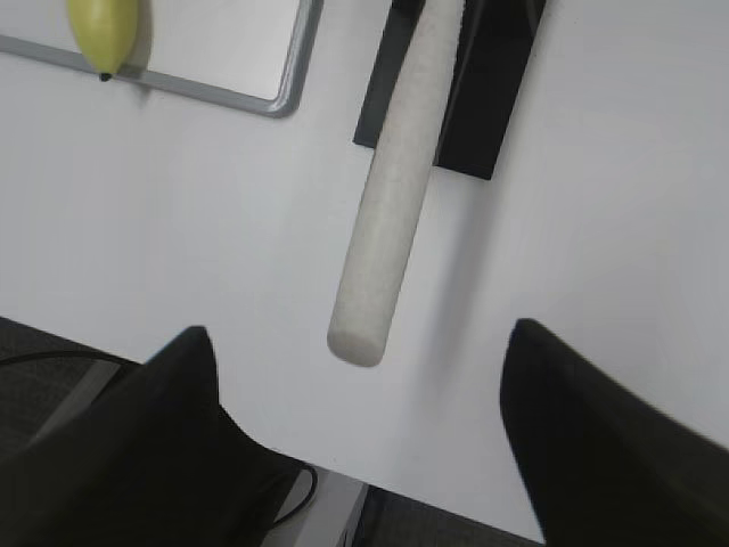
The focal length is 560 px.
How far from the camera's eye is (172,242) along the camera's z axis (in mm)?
327

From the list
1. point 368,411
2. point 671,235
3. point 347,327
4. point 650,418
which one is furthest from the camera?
point 368,411

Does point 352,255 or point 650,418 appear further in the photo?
point 352,255

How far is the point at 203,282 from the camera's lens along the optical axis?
327 millimetres

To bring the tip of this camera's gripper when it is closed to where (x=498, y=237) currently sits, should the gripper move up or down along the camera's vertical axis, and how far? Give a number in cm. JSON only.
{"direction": "up", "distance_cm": 3.4}

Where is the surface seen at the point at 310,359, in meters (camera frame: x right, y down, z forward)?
(-0.033, 0.062, 0.323)

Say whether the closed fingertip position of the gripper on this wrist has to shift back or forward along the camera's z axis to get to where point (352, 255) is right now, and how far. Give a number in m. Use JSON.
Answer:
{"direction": "forward", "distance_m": 0.047}

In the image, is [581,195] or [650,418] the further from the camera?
[581,195]

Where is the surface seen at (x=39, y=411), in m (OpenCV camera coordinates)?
(-0.613, 0.298, 1.055)

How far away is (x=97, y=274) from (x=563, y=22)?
0.297 meters

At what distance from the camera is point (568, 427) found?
8.9cm

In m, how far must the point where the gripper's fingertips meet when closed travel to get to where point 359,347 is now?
0.048

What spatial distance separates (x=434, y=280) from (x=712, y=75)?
176mm

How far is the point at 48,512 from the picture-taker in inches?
2.39

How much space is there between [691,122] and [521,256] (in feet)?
0.358

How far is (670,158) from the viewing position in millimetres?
292

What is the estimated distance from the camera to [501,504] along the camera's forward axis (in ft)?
1.043

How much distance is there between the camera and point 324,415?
1.067ft

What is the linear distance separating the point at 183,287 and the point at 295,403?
9.4cm

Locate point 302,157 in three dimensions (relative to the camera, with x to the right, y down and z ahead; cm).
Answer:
(-3.6, -5.3, 31.4)

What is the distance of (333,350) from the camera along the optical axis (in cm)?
17.8

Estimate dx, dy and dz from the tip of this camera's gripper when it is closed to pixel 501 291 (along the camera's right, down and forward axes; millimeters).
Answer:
(75, -4, 186)

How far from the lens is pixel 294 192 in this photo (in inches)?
12.45

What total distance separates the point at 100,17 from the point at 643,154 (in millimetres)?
287

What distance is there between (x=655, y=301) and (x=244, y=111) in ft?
0.808

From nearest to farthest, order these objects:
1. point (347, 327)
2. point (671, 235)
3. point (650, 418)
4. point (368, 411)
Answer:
point (650, 418) → point (347, 327) → point (671, 235) → point (368, 411)
